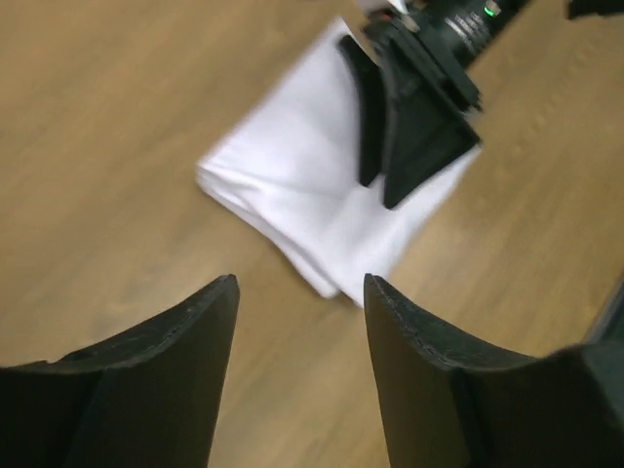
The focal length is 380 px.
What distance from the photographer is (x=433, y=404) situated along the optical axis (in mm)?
63

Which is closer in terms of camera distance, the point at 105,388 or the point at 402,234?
the point at 105,388

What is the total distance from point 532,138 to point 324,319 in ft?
1.028

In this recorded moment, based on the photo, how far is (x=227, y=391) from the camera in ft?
1.102

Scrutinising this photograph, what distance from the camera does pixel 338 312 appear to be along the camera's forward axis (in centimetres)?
36.4

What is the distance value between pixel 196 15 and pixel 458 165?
0.302 metres

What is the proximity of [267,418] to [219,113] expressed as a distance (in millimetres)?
287

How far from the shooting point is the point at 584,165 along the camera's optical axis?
440mm

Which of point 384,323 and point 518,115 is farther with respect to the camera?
point 518,115

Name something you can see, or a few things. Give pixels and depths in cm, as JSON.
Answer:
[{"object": "white t-shirt", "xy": [293, 195], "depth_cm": 33.8}]

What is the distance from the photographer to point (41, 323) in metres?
0.315

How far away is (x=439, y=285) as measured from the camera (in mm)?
386

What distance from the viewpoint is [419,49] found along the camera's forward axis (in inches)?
9.11

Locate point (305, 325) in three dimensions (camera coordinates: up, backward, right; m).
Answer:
(-0.080, -0.356, -0.008)

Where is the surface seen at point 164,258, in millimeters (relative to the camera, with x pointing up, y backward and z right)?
(-17, -339, -134)

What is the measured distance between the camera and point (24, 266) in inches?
12.50

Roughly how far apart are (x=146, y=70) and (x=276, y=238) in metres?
0.202

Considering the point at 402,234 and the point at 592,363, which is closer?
the point at 592,363
